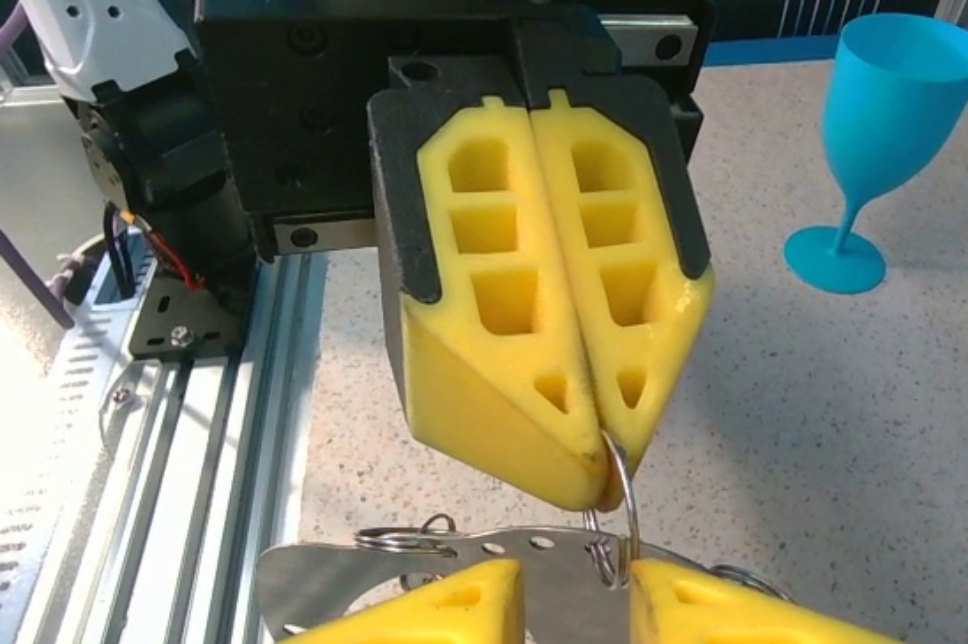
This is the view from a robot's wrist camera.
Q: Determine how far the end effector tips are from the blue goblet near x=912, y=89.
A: ~37.8 cm
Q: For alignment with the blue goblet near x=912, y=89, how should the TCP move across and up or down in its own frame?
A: right: 18.5 cm, then up: 2.9 cm
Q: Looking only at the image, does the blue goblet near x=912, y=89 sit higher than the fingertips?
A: yes
